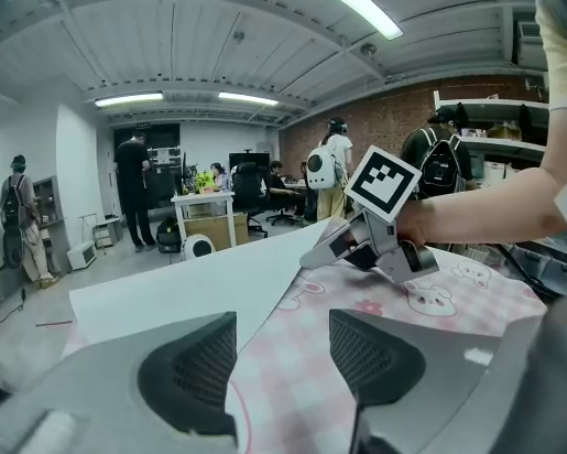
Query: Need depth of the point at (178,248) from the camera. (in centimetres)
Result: 190
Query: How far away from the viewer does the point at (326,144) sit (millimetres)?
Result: 1641
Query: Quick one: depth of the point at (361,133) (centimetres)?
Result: 268
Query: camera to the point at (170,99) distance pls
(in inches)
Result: 101
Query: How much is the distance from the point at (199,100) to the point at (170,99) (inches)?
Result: 25
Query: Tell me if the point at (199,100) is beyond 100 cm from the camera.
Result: yes
